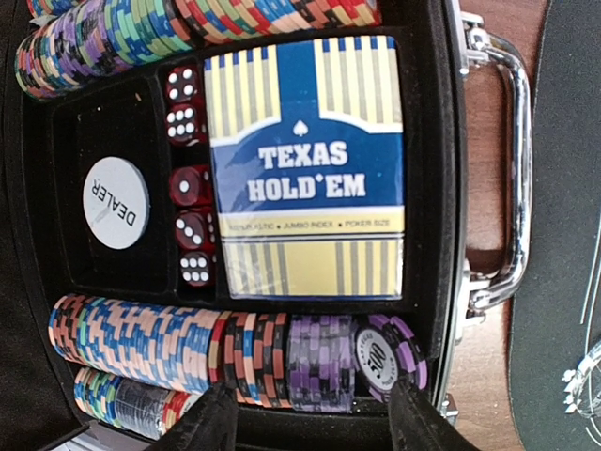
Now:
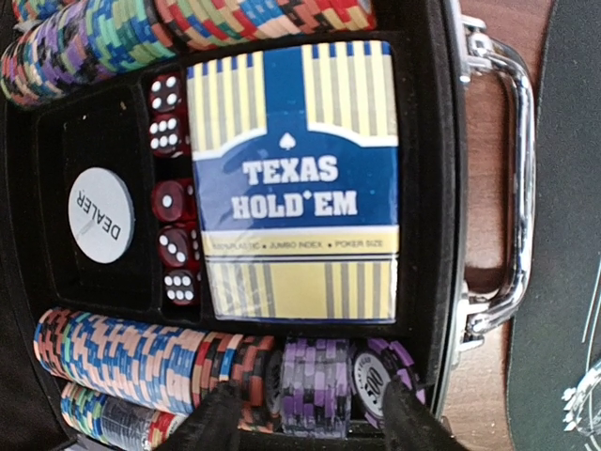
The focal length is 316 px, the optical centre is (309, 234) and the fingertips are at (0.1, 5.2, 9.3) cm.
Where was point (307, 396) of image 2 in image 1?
[312, 370]
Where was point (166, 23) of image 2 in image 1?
[184, 18]
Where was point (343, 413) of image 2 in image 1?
[347, 386]
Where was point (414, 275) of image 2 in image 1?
[419, 253]
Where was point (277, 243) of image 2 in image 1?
[291, 224]
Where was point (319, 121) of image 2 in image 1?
[330, 110]
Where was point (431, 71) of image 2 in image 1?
[432, 64]
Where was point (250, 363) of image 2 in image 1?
[269, 337]
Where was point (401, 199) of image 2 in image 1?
[406, 182]
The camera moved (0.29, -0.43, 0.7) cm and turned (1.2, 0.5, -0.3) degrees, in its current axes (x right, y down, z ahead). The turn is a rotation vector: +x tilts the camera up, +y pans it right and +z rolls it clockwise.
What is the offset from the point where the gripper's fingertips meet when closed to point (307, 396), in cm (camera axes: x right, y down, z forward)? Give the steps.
In image 1: (312, 370)
Lens distortion: too large to triangulate
Depth ≈ 9.3 cm
Right of the camera ≈ -0.1 cm
Down from the camera ≈ 5.2 cm
Offset = (right, down, depth) − fingertips = (-0.1, 5.2, 9.3) − (0.1, 5.2, 9.3) = (-0.2, 0.0, 0.0) cm
Between the fingers? yes
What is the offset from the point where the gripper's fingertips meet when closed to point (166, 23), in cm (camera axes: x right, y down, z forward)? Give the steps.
In image 1: (184, 18)
Lens distortion: too large to triangulate
Depth ≈ 7.9 cm
Right of the camera ≈ -4.6 cm
Down from the camera ≈ -6.8 cm
Offset = (right, down, depth) − fingertips = (-4.6, -6.8, 7.9) − (0.1, 5.2, 9.3) = (-4.7, -12.0, -1.4) cm
Between the fingers? no
